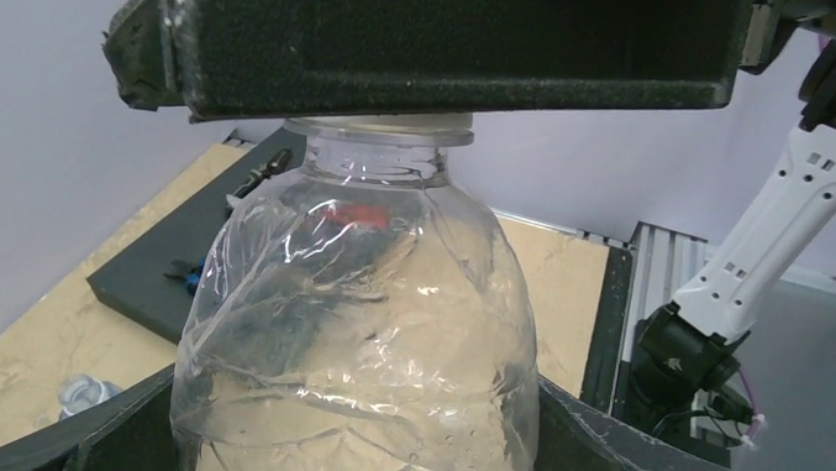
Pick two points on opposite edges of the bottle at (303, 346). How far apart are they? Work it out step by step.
Actual size ≈ 7.4 cm
Edges: (179, 346), (535, 346)
Apparent size = 535 − 179 = 356 px
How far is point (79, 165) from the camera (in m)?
0.725
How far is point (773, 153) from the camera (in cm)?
67.0
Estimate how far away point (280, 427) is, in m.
0.101
